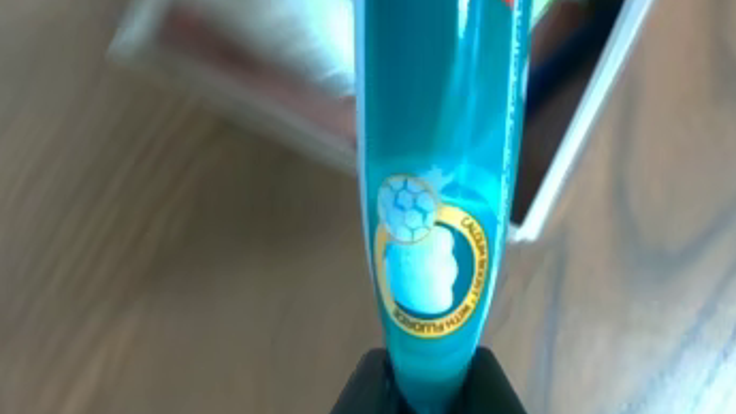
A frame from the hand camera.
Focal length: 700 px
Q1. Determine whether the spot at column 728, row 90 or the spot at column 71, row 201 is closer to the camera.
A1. The spot at column 728, row 90 is the nearer one.

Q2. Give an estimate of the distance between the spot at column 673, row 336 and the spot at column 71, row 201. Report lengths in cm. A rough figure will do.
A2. Close to 33 centimeters.

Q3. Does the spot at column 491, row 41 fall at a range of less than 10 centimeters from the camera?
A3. yes

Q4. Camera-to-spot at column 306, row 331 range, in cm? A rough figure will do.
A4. Roughly 36 centimeters from the viewpoint.

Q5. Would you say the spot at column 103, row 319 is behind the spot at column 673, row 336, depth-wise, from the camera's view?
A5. yes

